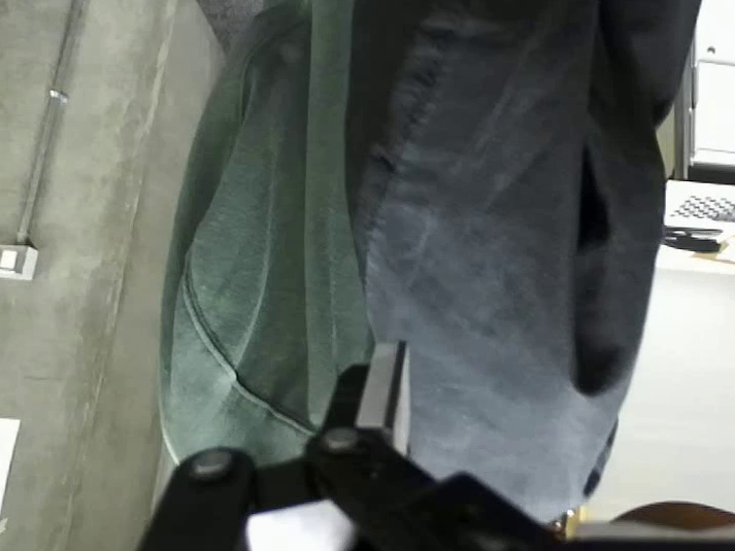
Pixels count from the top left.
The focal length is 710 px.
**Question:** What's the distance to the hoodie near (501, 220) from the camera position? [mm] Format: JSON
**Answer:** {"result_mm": 167}

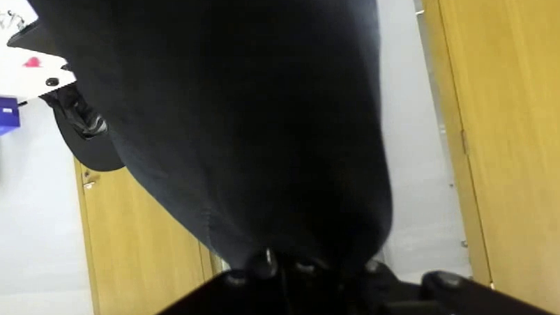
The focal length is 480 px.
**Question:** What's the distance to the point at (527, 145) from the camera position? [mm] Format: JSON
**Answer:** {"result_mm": 2137}

